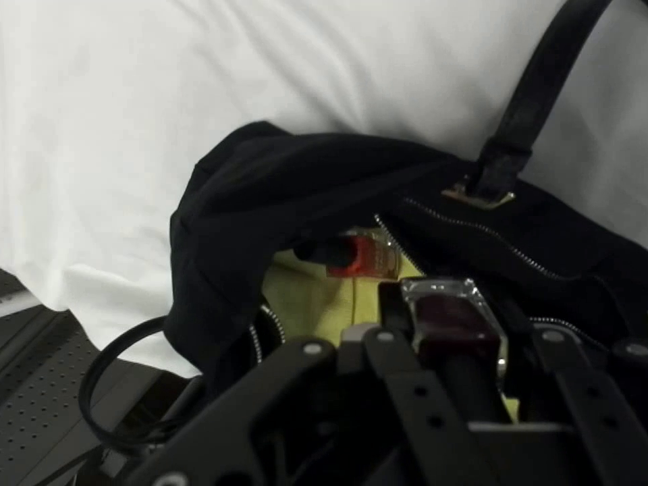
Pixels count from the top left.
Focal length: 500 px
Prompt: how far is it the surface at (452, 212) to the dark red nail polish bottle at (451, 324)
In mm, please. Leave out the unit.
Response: 106

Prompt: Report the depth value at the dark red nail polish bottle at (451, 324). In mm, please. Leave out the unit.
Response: 134

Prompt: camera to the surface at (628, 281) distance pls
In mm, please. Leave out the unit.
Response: 234

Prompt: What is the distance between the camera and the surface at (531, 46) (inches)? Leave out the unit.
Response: 10.2

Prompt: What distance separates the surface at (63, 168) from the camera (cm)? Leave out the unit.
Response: 39.1

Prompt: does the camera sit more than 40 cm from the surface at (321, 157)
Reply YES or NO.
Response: NO

